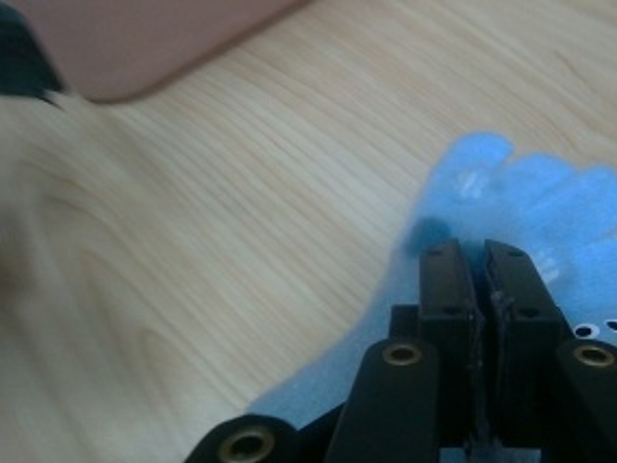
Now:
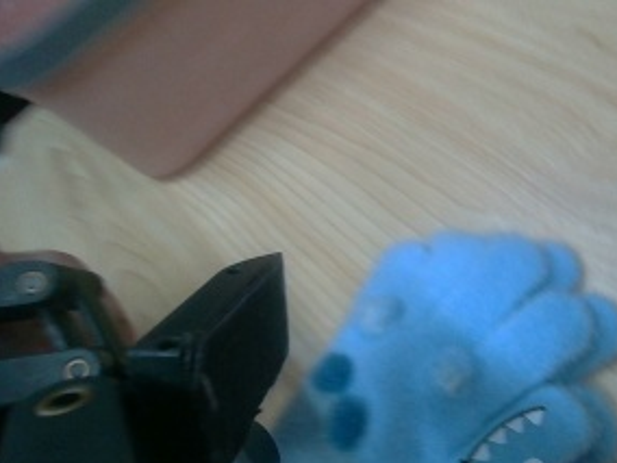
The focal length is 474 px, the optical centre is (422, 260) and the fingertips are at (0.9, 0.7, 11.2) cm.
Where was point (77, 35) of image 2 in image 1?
out of view
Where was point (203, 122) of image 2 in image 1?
[165, 49]
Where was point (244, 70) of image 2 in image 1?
[222, 4]
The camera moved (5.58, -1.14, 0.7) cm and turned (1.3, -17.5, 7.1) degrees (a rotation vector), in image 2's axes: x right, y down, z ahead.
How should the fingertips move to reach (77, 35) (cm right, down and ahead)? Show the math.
Same point in image 1: out of view, so can't triangulate
Depth: about 19.4 cm
Right of the camera: about -14.3 cm
Down from the camera: about -9.3 cm
From the fingertips = (right, down, depth) - fingertips = (-14.3, -9.3, 19.4) - (0.9, 0.7, 11.2) = (-15.2, -10.0, 8.2) cm
Would the fingertips close on that exact spot? no
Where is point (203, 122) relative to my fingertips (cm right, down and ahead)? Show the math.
Same point in image 1: (165, 49)
Lens distortion: small
With the camera's turn undone = (165, 49) rotated by (-1.3, 17.5, -7.1) degrees = (311, 105)
Disparity in x = 311 - 203 = 108 px
Pixels from centre = 311 - 422 = -111 px
Depth = (focal length * move right - pixels from centre * move ahead) / disparity = (474 * 5.58 - (-111) * 0.7) / 108 = (2644.92 - (-77.7)) / 108 = 2722.62 / 108 = 25.2 cm
Right of the camera: about -11.8 cm
Down from the camera: about -7.4 cm
From the fingertips = (right, down, depth) - fingertips = (-11.8, -7.4, 25.2) - (0.9, 0.7, 11.2) = (-12.7, -8.1, 14.0) cm
Would the fingertips close on that exact spot? no
